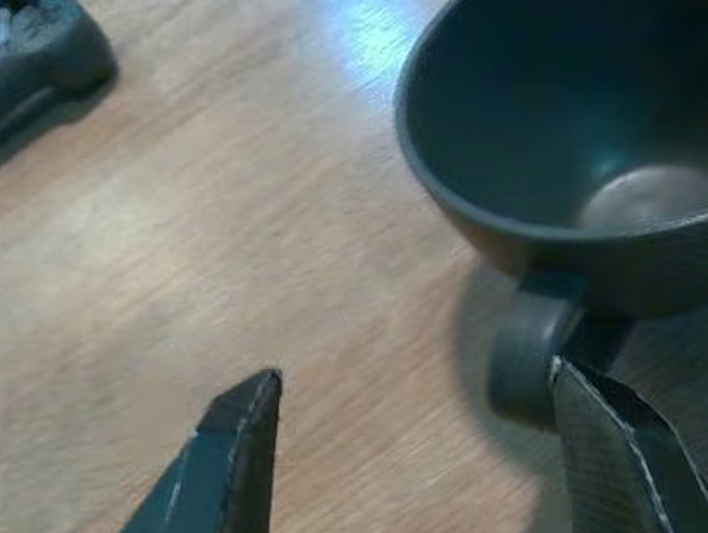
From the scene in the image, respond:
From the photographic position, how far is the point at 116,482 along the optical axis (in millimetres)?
223

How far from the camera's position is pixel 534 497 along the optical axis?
0.525ft

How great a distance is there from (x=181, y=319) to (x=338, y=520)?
4.01 inches

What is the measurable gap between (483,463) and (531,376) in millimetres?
69

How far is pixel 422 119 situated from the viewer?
16.2cm

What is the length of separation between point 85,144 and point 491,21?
255 mm

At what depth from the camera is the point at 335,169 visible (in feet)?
0.844

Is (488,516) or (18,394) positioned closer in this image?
(488,516)

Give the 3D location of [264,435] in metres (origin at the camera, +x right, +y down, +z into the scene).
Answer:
(-0.012, 0.022, 0.091)

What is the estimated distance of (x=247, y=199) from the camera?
0.272m

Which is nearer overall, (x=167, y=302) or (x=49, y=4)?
(x=167, y=302)

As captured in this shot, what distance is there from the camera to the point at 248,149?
29.2 cm

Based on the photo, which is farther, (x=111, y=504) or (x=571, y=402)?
(x=111, y=504)

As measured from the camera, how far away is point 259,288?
239mm

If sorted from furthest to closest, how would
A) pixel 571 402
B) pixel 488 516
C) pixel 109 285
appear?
pixel 109 285, pixel 488 516, pixel 571 402

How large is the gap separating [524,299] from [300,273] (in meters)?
0.123

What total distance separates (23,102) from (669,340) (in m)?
0.359

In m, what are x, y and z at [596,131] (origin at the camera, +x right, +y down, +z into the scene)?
(0.065, -0.036, 0.191)

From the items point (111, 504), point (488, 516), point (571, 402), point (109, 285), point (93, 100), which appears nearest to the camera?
point (571, 402)

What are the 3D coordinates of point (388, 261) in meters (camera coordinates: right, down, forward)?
(0.011, -0.001, 0.219)

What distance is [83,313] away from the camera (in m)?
0.278

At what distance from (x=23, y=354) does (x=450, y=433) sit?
0.613 ft

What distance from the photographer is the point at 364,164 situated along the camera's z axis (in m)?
0.251
